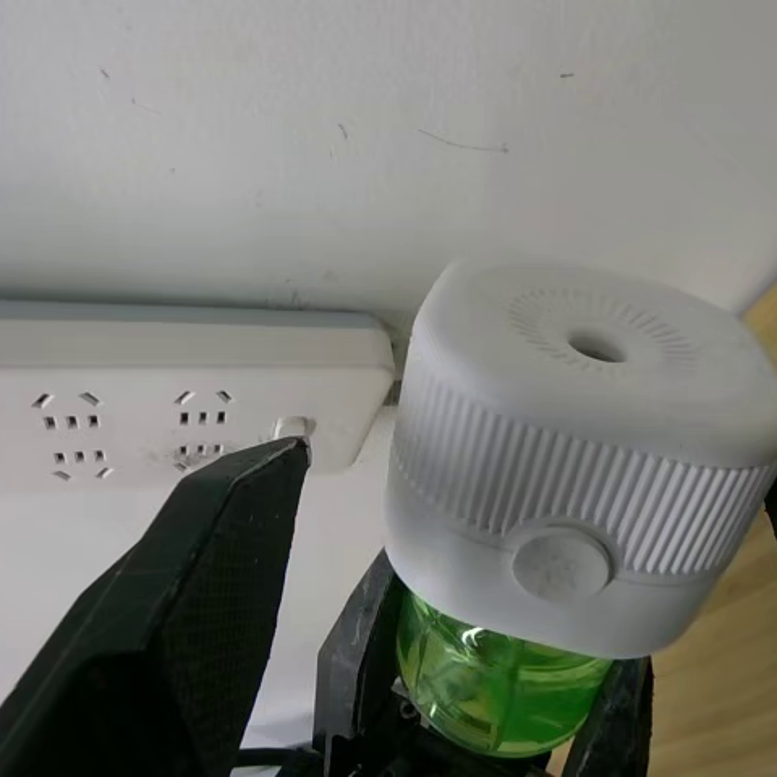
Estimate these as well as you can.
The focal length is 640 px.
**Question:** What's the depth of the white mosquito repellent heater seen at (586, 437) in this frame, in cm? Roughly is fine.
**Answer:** 8 cm

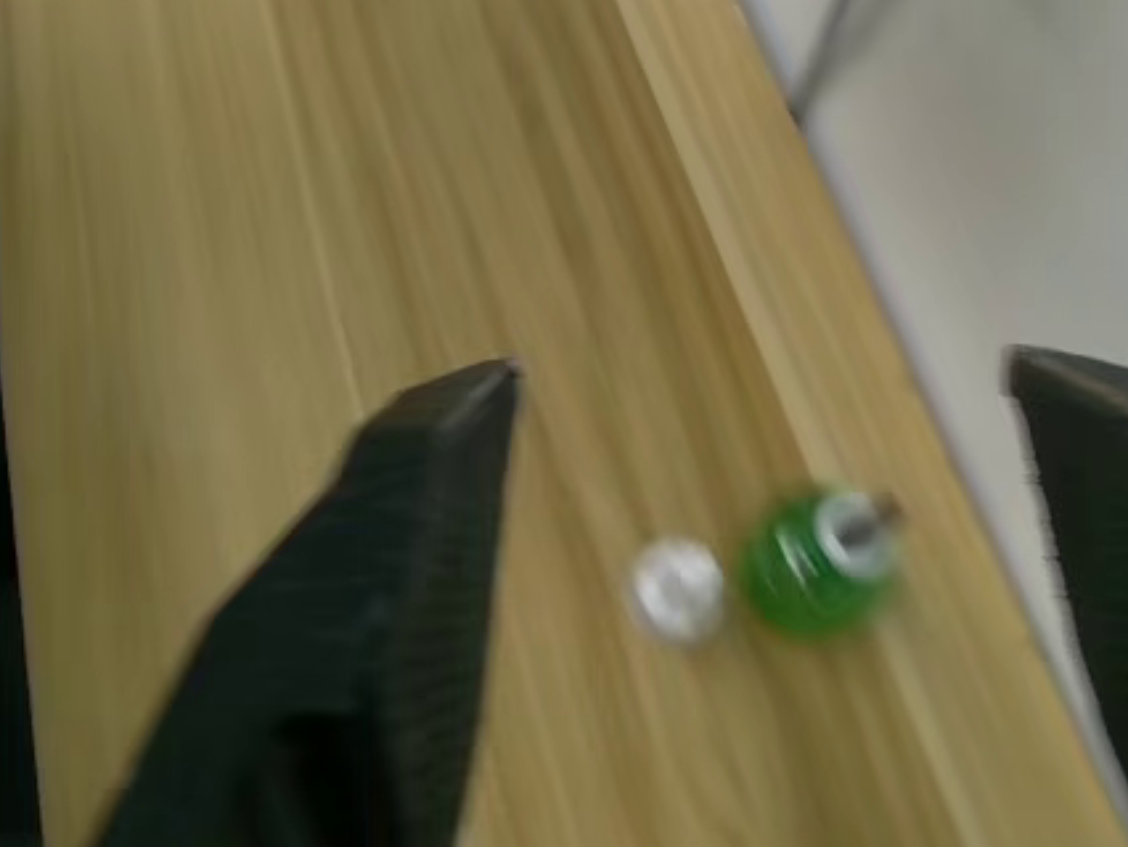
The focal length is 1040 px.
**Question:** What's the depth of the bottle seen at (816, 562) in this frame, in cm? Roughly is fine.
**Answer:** 30 cm

